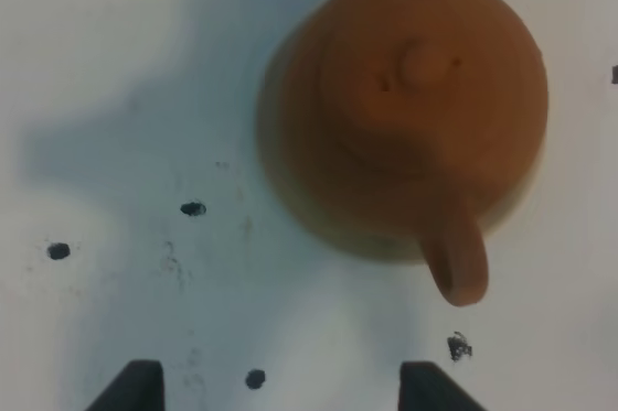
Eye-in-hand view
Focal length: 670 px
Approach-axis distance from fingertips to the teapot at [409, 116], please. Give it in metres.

0.089

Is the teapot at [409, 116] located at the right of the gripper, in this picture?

Yes.

